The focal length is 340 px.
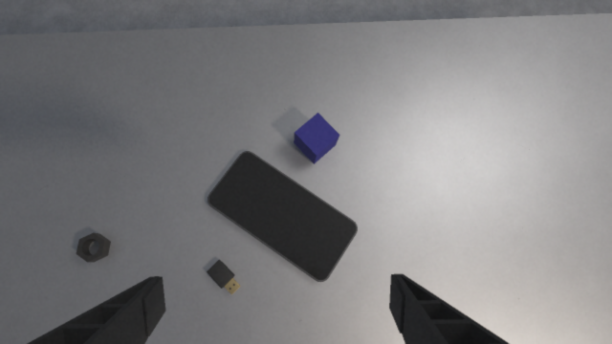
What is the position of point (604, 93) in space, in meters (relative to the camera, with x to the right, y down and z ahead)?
(0.387, -0.102, 0.444)

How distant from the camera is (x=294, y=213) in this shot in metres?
0.375

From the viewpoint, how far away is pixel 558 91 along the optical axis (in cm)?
44.1

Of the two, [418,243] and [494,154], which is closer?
[418,243]

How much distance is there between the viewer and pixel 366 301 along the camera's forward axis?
36.5cm

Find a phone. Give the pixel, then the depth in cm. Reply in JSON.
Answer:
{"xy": [283, 215], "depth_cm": 37.4}

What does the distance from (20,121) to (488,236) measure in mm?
549

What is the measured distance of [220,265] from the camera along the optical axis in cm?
35.9

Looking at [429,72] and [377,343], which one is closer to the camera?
[377,343]

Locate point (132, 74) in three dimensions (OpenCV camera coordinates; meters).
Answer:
(-0.210, -0.119, 0.415)

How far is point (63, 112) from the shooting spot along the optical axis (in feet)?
1.307

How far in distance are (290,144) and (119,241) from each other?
213mm

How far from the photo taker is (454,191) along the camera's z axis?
400mm

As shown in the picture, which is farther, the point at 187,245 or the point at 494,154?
the point at 494,154

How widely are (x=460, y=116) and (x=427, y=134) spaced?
0.164 feet

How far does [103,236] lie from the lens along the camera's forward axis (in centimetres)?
36.5

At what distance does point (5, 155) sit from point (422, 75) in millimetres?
497

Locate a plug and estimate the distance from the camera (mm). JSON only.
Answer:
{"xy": [223, 277], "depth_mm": 356}

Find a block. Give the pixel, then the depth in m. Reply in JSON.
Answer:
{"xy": [316, 138], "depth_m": 0.370}

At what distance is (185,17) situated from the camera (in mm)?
1388

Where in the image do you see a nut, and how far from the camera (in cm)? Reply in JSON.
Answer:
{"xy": [86, 244], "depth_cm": 35.7}
